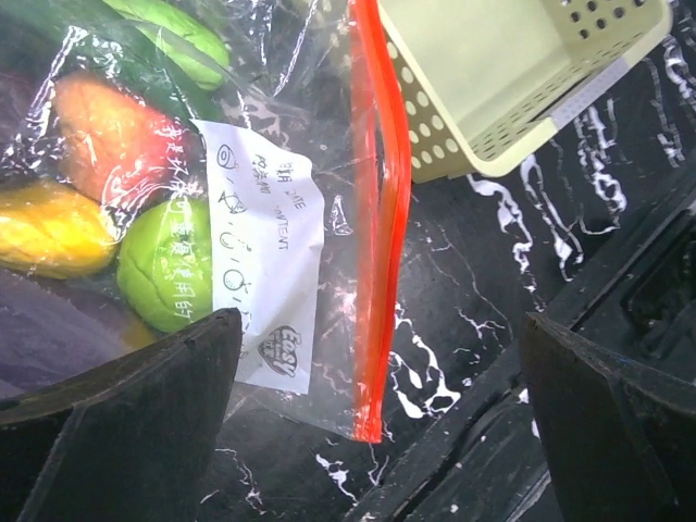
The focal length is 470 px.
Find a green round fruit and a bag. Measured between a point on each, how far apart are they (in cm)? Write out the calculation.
Green round fruit: pixel (164, 256), depth ≈ 19.7 cm
Bag: pixel (171, 185), depth ≈ 20.0 cm
Offset in the image plane ≈ 3.0 cm
Depth offset = 20.0 − 19.7 = 0.3 cm
Distance = √(offset in the image plane² + depth offset²) = √(3.0² + 0.3²) = 3.0 cm
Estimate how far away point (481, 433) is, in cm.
34.7
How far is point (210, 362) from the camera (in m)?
0.124
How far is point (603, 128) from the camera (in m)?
0.406
